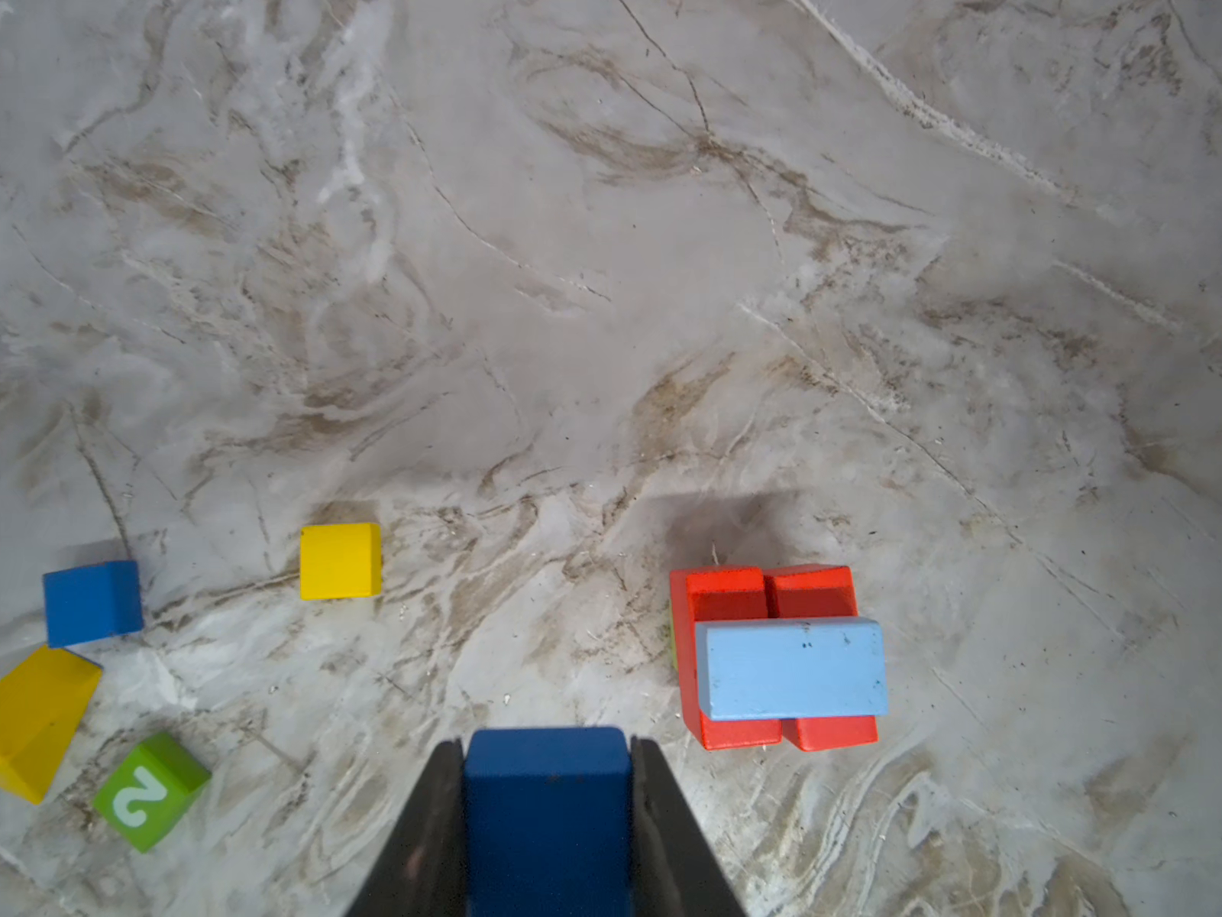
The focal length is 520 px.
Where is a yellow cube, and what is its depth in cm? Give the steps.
Location: (336, 549)
Edge pixels: (300, 562), (380, 560)
Apparent size = √((380 − 300)² + (562 − 560)²) = 80 px
True size ≈ 3.4 cm
Distance = focal length × true size ÷ apparent size = 520 × 3.4 ÷ 80 = 22.1 cm
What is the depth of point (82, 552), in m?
0.236
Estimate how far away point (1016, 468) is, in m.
0.246
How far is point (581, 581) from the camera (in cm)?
23.7
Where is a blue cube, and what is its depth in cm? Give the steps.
Location: (92, 597)
Edge pixels: (86, 566), (98, 638)
Apparent size = √((98 − 86)² + (638 − 566)²) = 73 px
True size ≈ 2.9 cm
Distance = focal length × true size ÷ apparent size = 520 × 2.9 ÷ 73 = 20.7 cm
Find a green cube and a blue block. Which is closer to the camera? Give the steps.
Green cube: pixel (147, 794), depth ≈ 21.2 cm
Blue block: pixel (784, 666), depth ≈ 17.5 cm
Depths: 17.5 < 21.2
Closer to the camera: blue block
